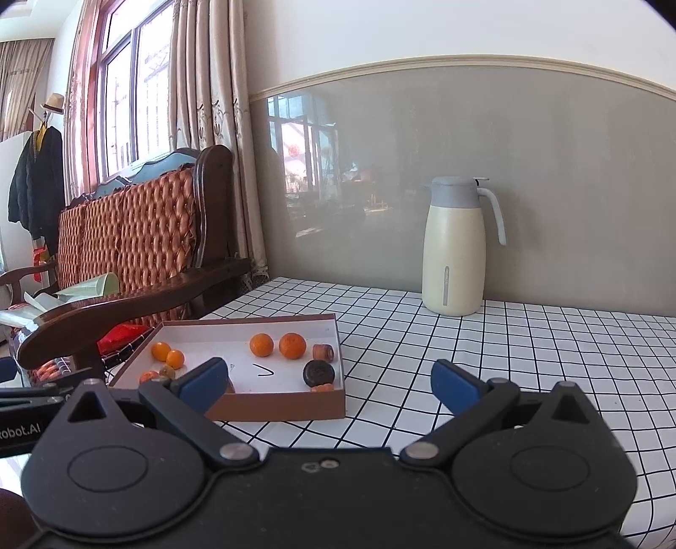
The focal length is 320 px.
If the larger orange at (x=292, y=343) slid steadily rightward across the picture while the wooden armchair at (x=160, y=227) stayed put, would their side-to-side gap shrink at first? No
Counting objects from the left edge of the photo, would the larger orange at (x=292, y=343) be counted before the cream thermos jug at (x=454, y=250)? Yes
Is the wooden armchair at (x=160, y=227)'s pixel column index in the image higher than the cream thermos jug at (x=454, y=250)'s? No
Is `depth(the cream thermos jug at (x=454, y=250)) - depth(the wooden armchair at (x=160, y=227))` negative or positive? Negative
